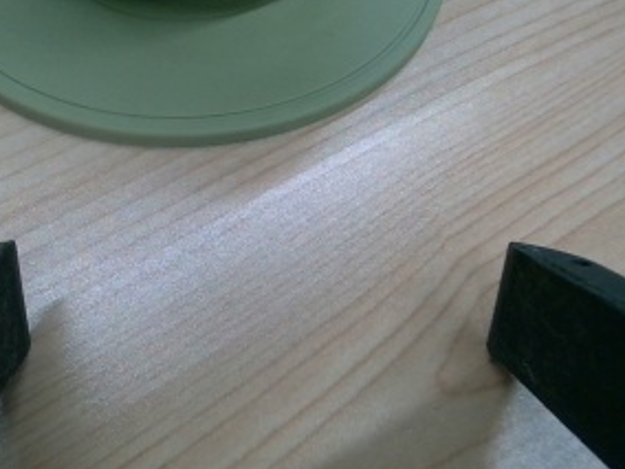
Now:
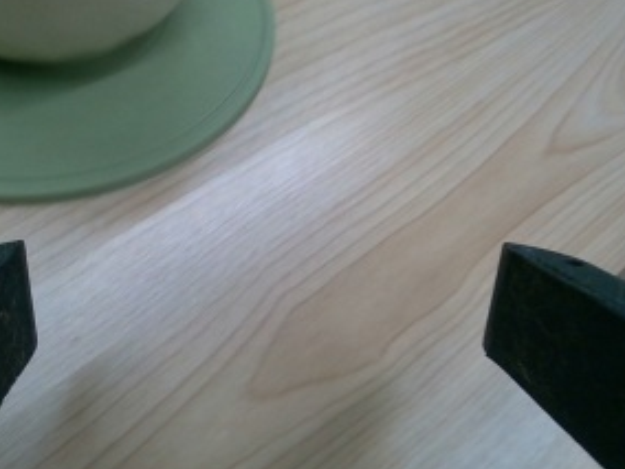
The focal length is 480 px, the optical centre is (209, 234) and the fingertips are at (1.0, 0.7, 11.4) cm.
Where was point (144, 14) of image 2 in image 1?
out of view
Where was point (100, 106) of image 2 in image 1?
[248, 40]
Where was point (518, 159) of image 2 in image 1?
out of view
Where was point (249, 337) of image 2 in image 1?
[434, 319]
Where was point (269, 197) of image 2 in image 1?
[449, 155]
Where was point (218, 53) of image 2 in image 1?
out of view
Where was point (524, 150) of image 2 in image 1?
out of view
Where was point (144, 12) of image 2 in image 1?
out of view
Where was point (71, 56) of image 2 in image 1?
out of view
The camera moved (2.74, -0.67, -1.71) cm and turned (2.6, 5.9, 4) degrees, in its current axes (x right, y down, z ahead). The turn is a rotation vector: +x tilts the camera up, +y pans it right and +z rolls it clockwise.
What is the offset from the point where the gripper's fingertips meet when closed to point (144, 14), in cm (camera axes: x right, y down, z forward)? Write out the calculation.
In image 1: out of view, so can't triangulate
Estimated depth ≈ 13.3 cm
Right of the camera = (x − centre x) × depth ÷ focal length = (144 − 209) × 13.3 ÷ 480 = -1.8 cm
Down from the camera = (y − centre y) × depth ÷ focal length = (14 − 234) × 13.3 ÷ 480 = -6.1 cm
Offset = (right, down, depth) − fingertips = (-1.8, -6.1, 13.3) − (1.0, 0.7, 11.4) = (-2.8, -6.8, 1.9) cm
Between the fingers? no
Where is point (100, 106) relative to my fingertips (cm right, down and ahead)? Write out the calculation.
In image 1: (248, 40)
Lens distortion: small
With the camera's turn undone = (248, 40) rotated by (-2.6, -5.9, -4) degrees = (186, 65)
Shift in x = 186 − 100 = 86 px
Pixels from centre = 186 − 209 = -23 px
Depth = (focal length × move right − pixels from centre × move ahead) ÷ shift = (480 × 2.74 − (-23) × (-1.71)) ÷ 86 = (1315.2 − 39.33) ÷ 86 = 1275.87 ÷ 86 = 14.8 cm
Right of the camera = (x − centre x) × depth ÷ focal length = (100 − 209) × 14.8 ÷ 480 = -3.4 cm
Down from the camera = (y − centre y) × depth ÷ focal length = (106 − 234) × 14.8 ÷ 480 = -3.9 cm
Offset = (right, down, depth) − fingertips = (-3.4, -3.9, 14.8) − (1.0, 0.7, 11.4) = (-4.4, -4.6, 3.4) cm
Between the fingers? no
